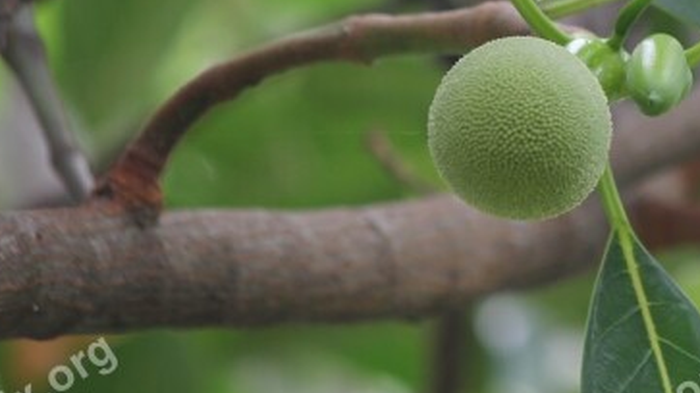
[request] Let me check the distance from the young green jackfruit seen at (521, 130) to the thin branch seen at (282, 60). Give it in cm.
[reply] 7.9
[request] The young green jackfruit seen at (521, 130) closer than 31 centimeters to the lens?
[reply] No.
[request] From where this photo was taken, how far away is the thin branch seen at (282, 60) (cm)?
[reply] 52.8
